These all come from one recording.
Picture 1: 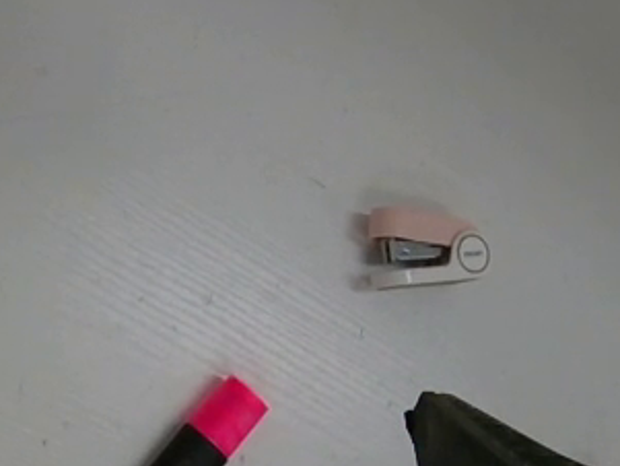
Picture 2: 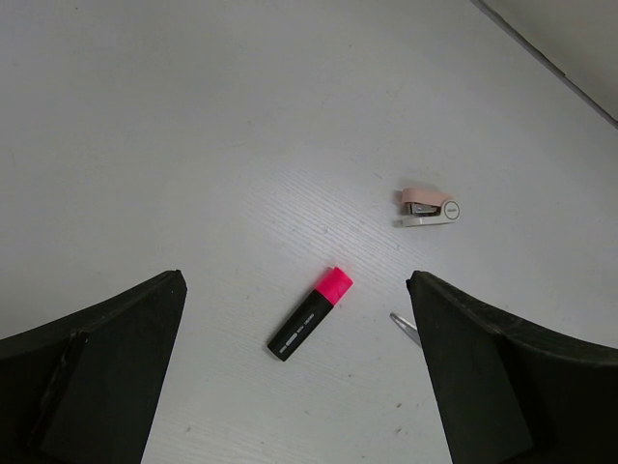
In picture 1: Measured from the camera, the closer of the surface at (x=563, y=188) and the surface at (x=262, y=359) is the surface at (x=262, y=359).
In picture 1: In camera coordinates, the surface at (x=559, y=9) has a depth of 0.532 meters.
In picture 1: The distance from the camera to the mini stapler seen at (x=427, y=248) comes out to 0.434 meters.
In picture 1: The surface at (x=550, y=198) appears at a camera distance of 0.507 meters.
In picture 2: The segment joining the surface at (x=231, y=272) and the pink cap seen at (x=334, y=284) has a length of 0.102 meters.
